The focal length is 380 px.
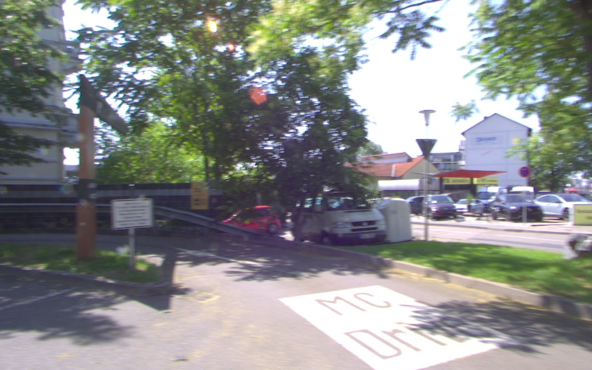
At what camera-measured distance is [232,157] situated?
39.4 feet

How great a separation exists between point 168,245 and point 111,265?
3424mm

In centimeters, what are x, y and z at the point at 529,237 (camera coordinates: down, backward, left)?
(211, -1533, -970)

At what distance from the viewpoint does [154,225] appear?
20.9 ft

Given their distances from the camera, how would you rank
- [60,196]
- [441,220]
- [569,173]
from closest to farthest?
[60,196] < [441,220] < [569,173]

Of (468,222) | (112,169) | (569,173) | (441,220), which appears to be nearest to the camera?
(112,169)

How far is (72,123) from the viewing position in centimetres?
1914

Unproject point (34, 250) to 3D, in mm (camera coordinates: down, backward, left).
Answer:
(1235, -7696, 5109)

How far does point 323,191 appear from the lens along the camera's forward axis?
1096cm

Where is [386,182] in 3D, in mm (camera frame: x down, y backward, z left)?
(-288, -51584, -12380)

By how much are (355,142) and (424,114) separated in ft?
9.66

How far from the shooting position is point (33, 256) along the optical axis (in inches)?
285

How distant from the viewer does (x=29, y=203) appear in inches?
489

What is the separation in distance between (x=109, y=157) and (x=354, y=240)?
13.3 metres

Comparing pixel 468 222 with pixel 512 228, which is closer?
pixel 512 228

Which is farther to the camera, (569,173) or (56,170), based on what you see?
(569,173)

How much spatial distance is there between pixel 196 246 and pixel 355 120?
244 inches

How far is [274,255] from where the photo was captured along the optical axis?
27.9 feet

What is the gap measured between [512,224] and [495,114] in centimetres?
5189

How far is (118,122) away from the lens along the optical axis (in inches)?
370

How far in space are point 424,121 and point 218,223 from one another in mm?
7752

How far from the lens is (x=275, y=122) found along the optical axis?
9.56 meters

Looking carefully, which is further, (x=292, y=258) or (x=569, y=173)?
(x=569, y=173)
